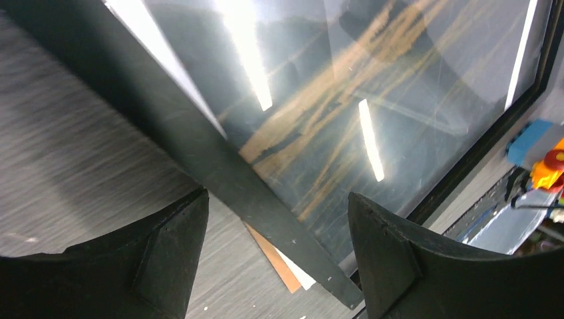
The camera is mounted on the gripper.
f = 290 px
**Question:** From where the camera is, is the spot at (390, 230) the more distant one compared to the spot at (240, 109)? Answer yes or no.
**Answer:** No

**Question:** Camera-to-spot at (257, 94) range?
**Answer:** 140 mm

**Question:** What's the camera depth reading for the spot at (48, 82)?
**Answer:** 95 mm

